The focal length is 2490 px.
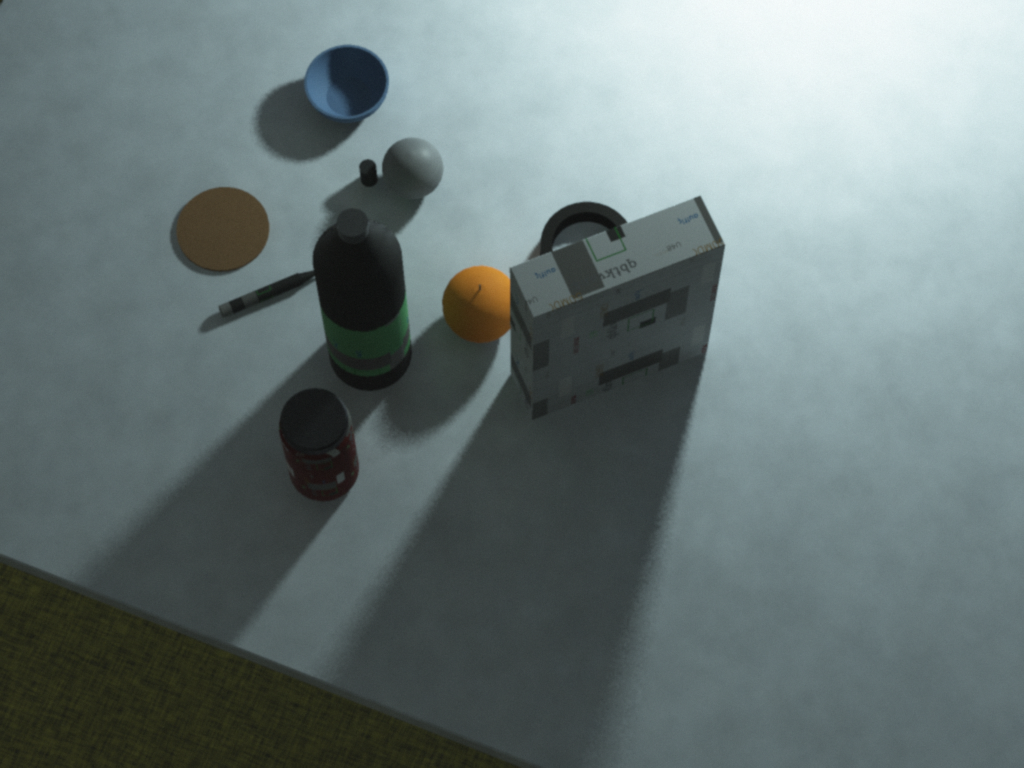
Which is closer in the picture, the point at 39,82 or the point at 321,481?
the point at 321,481

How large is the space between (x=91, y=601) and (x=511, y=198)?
38.49 inches

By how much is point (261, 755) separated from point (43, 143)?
36.67 inches

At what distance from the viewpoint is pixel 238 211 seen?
8.894 ft

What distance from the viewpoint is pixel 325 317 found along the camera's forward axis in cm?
250.7

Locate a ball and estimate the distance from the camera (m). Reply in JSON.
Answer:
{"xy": [412, 168], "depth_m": 2.664}

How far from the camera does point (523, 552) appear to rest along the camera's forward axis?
2.56 metres

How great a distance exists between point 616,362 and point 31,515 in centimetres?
62.6

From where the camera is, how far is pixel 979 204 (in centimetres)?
271.6

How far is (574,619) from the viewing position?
8.318 feet

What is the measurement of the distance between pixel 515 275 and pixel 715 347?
33.9 centimetres

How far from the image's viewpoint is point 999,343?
104.41 inches

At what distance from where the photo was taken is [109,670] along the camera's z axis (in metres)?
3.31

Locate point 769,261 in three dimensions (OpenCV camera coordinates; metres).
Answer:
(0.278, -0.132, 2.690)

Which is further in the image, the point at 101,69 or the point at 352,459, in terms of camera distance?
the point at 101,69

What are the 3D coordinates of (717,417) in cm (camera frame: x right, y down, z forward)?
(21.6, 3.5, 262.0)

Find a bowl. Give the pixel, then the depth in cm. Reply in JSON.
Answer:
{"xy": [346, 83], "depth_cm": 277.2}

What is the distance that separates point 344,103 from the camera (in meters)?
2.76

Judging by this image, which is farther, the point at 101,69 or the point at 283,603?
the point at 101,69
